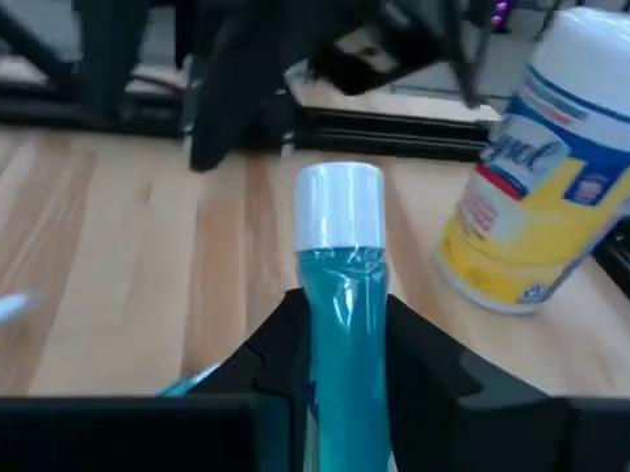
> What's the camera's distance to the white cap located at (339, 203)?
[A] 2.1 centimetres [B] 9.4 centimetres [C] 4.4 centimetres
B
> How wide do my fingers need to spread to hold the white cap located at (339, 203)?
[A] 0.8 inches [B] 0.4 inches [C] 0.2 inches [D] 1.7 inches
A
